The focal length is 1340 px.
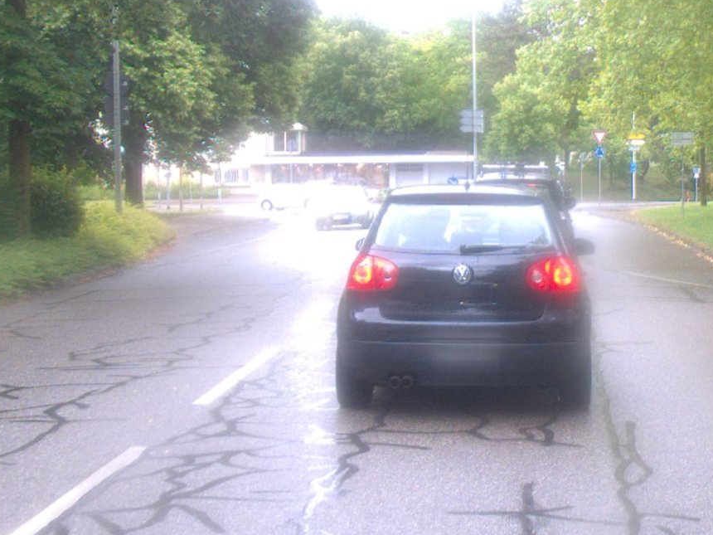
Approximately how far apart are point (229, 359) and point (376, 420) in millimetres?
3145

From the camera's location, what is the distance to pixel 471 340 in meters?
8.44

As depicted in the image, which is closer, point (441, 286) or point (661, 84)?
point (441, 286)

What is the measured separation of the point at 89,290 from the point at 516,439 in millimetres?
13831

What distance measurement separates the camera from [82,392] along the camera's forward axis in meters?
10.3

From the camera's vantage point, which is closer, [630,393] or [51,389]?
[630,393]

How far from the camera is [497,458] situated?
27.0 feet

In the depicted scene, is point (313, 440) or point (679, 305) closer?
point (313, 440)

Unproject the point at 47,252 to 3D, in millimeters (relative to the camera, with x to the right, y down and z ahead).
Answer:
(-4939, -251, 22558)

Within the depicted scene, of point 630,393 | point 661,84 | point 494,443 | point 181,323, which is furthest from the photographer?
point 661,84

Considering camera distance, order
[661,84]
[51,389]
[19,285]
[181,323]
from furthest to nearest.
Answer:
[661,84]
[19,285]
[181,323]
[51,389]

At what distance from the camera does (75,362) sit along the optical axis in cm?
1219

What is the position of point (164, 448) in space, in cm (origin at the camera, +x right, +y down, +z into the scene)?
(-107, 97, 790)

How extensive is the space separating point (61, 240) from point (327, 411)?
17929 millimetres

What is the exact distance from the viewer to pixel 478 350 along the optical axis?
843 centimetres

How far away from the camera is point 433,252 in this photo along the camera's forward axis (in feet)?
27.9

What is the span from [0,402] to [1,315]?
7.51 metres

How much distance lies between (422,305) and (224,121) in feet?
154

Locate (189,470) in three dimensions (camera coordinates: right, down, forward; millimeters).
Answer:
(-869, 1017, 7351)

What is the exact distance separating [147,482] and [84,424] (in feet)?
5.79

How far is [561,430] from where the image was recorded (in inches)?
324

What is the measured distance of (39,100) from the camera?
72.5 feet

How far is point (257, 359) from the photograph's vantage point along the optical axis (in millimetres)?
11626
